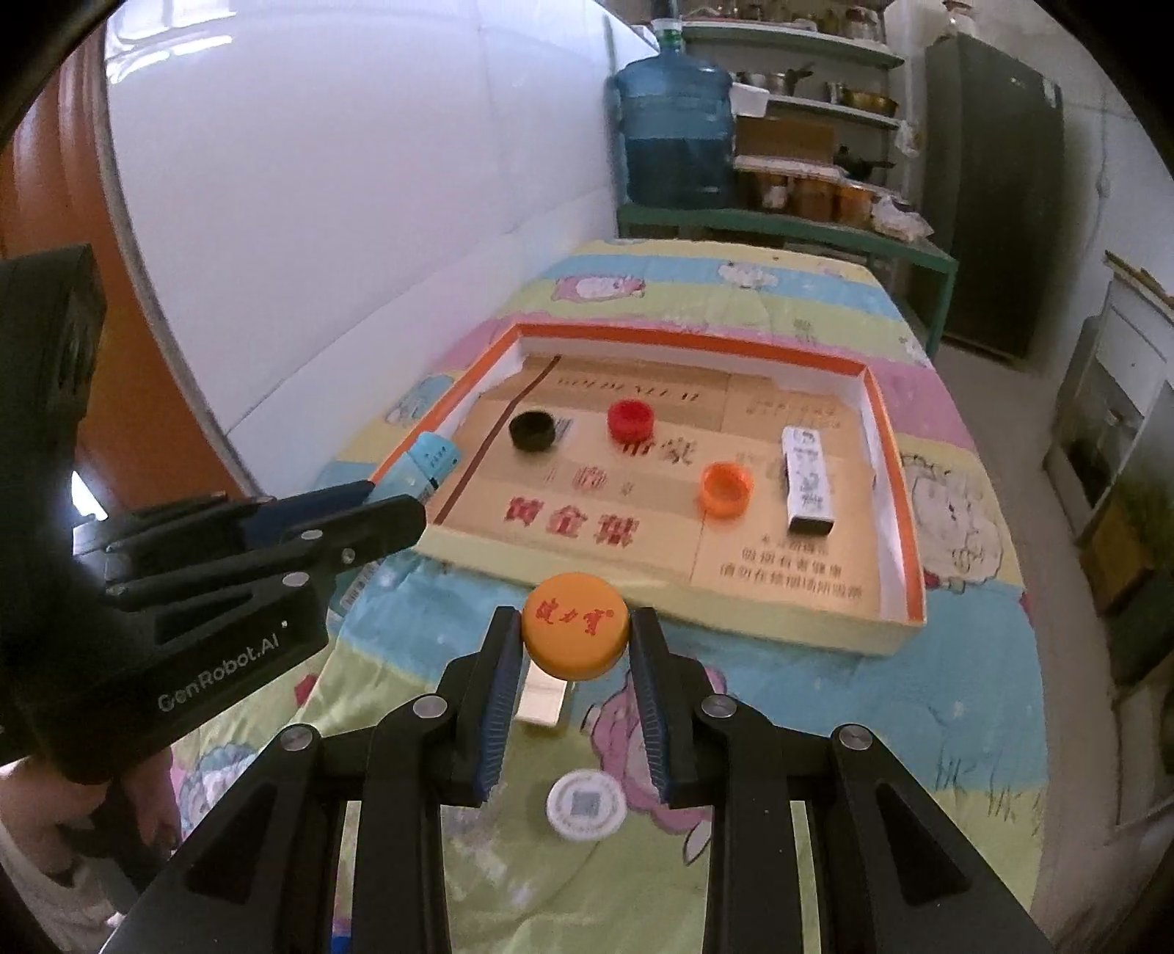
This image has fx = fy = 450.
**Question:** Which of the round yellow-orange plastic bottle cap seen at (572, 617) or the red cap seen at (629, 419) leaves more empty space between itself and the top of the image?
**Answer:** the round yellow-orange plastic bottle cap

**Question:** Would a depth camera at this viewpoint give the orange cap seen at (727, 485) a lesser depth reading than the round yellow-orange plastic bottle cap seen at (572, 617)?
**Answer:** no

**Question:** Is `depth(the round yellow-orange plastic bottle cap seen at (572, 617)) - depth(the orange cap seen at (727, 485))` negative or positive?
**Answer:** negative

**Question:** When handing tools across in bottom-to-top image order, which of the red cap seen at (629, 419) or the round yellow-orange plastic bottle cap seen at (572, 617) passes over last?
**Answer:** the red cap

